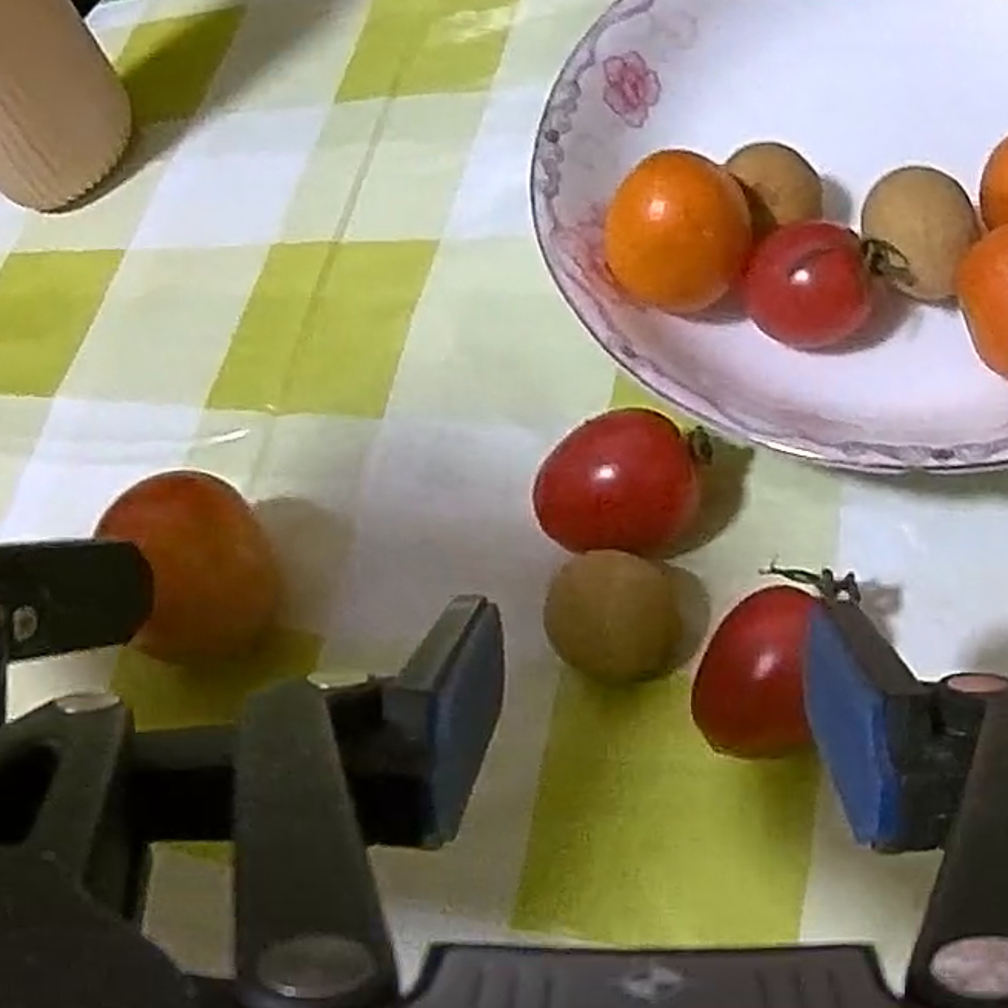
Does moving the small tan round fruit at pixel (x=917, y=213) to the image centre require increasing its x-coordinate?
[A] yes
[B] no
B
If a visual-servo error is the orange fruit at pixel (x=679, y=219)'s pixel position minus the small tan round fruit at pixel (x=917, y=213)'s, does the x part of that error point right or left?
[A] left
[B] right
A
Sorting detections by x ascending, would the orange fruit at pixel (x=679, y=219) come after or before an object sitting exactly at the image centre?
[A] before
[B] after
B
